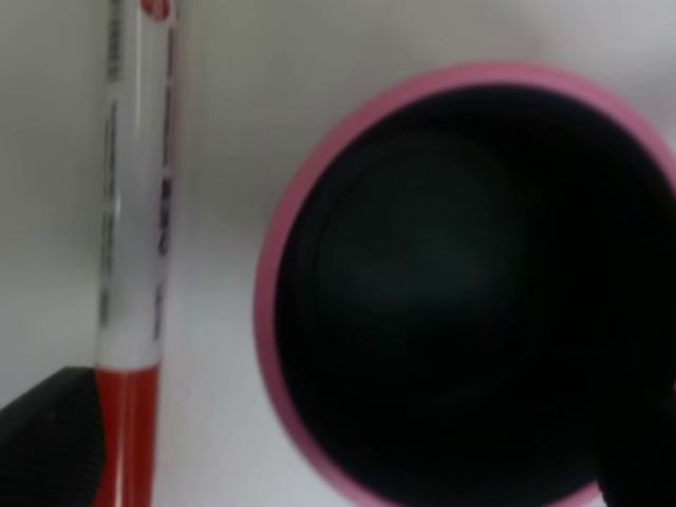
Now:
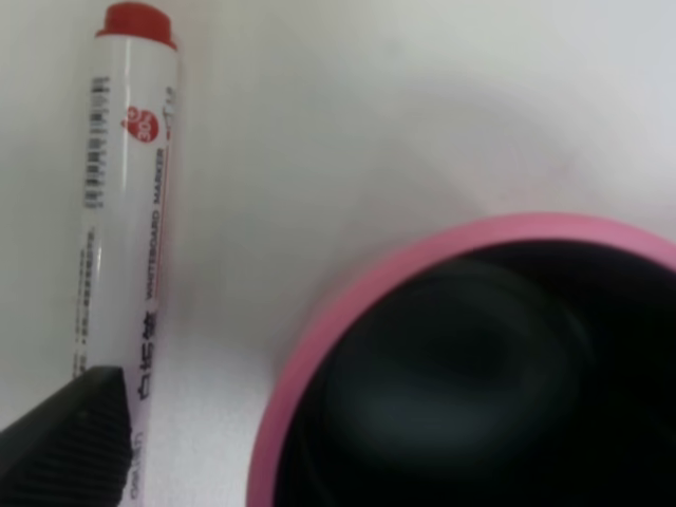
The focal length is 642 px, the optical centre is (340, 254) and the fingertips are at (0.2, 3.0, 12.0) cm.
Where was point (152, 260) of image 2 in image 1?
[167, 131]
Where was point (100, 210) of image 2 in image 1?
[121, 83]
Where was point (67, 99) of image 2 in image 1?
out of view
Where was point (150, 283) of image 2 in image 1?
[166, 152]
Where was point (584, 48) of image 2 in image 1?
out of view
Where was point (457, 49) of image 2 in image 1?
out of view
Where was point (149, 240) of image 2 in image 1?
[163, 112]
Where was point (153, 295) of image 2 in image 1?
[168, 163]
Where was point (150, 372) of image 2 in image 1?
[168, 230]
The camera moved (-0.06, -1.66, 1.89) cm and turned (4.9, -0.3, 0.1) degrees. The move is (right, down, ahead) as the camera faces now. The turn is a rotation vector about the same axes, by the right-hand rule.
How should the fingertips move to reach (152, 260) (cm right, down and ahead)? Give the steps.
Match in image 1: (167, 131)
Lens distortion: small
Corrected for the turn = (167, 131) rotated by (-4.9, 0.3, -0.1) degrees = (173, 188)
Shift in y = 188 - 260 = -72 px
Pixels from centre = 188 - 254 = -66 px
Depth = (focal length * move down - pixels from centre * move ahead) / shift = (642 * (-1.66) - (-66) * 1.89) / (-72) = (-1065.72 - (-124.74)) / (-72) = -940.98 / (-72) = 13.1 cm
Right of the camera = (x - centre x) * depth / focal length = (152 - 340) * 13.1 / 642 = -3.8 cm
Down from the camera = (y - centre y) * depth / focal length = (260 - 254) * 13.1 / 642 = 0.1 cm
Offset = (right, down, depth) - fingertips = (-3.8, 0.1, 13.1) - (0.2, 3.0, 12.0) = (-4.0, -2.9, 1.1) cm
Between the fingers? no
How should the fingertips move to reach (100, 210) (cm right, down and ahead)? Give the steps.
Match in image 1: (121, 83)
Lens distortion: small
Corrected for the turn = (121, 83) rotated by (-4.9, 0.3, -0.1) degrees = (129, 141)
Shift in y = 141 - 210 = -69 px
Pixels from centre = 141 - 254 = -113 px
Depth = (focal length * move down - pixels from centre * move ahead) / shift = (642 * (-1.66) - (-113) * 1.89) / (-69) = (-1065.72 - (-213.57)) / (-69) = -852.15 / (-69) = 12.3 cm
Right of the camera = (x - centre x) * depth / focal length = (100 - 340) * 12.3 / 642 = -4.6 cm
Down from the camera = (y - centre y) * depth / focal length = (210 - 254) * 12.3 / 642 = -0.8 cm
Offset = (right, down, depth) - fingertips = (-4.6, -0.8, 12.3) - (0.2, 3.0, 12.0) = (-4.8, -3.8, 0.3) cm
Between the fingers? no
